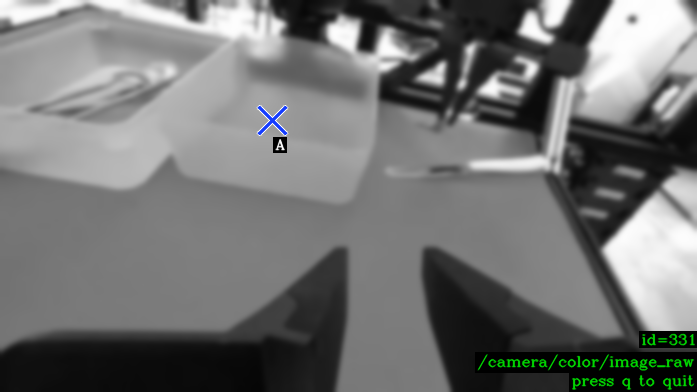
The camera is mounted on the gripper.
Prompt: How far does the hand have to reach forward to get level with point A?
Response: 34.2 cm

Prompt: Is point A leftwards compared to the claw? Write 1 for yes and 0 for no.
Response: 1

